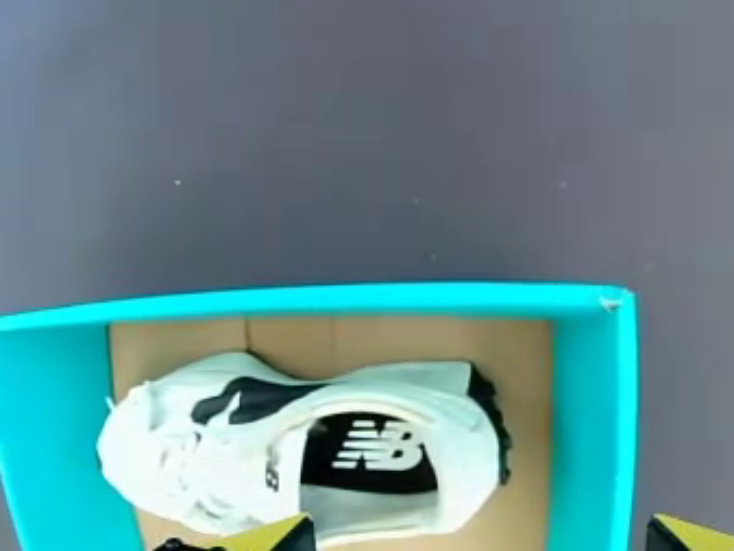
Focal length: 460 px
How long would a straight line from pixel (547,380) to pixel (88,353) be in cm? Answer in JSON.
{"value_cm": 35.8}
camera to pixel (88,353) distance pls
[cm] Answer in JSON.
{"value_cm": 33.0}
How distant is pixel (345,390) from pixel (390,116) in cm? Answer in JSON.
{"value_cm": 19.6}
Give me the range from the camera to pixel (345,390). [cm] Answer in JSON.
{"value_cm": 22.8}
